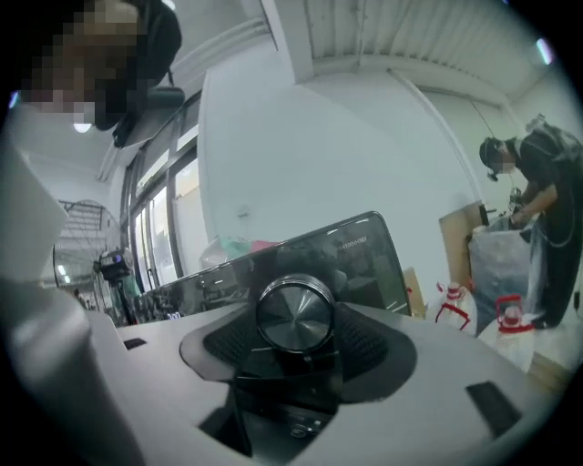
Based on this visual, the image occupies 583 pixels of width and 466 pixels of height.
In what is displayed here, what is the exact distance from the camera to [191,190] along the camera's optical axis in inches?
66.38

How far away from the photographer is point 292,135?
1017 mm

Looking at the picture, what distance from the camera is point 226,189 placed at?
1.123 metres

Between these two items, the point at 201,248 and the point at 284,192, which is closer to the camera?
the point at 284,192

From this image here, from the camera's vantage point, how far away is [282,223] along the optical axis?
1.014 m

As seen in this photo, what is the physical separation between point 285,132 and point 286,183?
502 mm

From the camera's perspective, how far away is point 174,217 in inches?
68.62

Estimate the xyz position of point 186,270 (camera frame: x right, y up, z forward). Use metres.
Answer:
(-1.556, -0.524, 1.647)

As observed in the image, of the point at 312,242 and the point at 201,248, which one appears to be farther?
the point at 201,248

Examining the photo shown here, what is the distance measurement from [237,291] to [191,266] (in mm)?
2066

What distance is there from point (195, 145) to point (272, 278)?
8.420ft

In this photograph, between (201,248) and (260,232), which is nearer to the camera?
(260,232)

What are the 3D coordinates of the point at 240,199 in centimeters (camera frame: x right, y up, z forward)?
(-45.3, 29.7, 109.1)

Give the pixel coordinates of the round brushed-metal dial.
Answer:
(294,313)

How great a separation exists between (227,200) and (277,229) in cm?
54.2

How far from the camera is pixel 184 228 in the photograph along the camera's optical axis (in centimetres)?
167.8

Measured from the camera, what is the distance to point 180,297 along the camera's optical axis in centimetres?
13.2

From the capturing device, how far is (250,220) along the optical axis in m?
1.066
